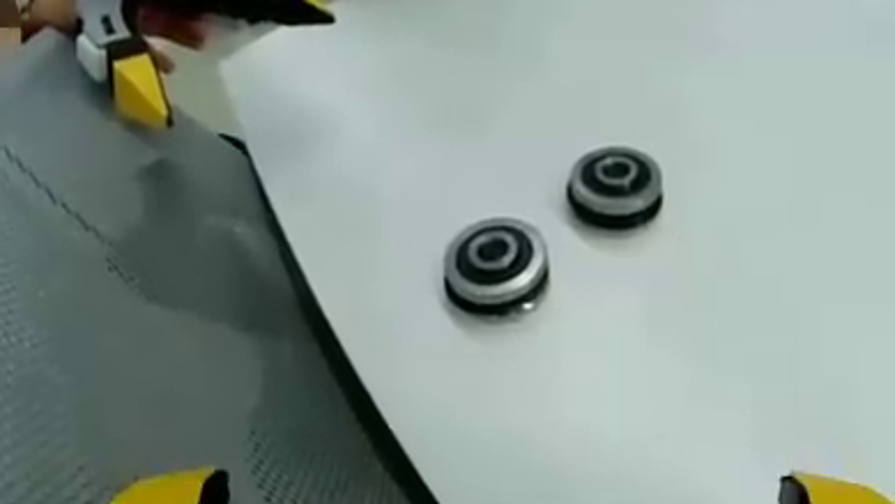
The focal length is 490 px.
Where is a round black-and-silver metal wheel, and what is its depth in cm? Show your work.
Position in the image: (495, 265)
Endpoints: (445, 266), (546, 266)
Span in pixels = 546 - 445 = 101 px
Actual span ≈ 4.1 cm
Distance from the camera = focal length · actual span / span in pixels = 490 · 4.1 / 101 = 19.9 cm
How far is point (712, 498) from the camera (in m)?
0.134
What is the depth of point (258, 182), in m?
0.309
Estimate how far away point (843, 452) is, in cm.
13.1
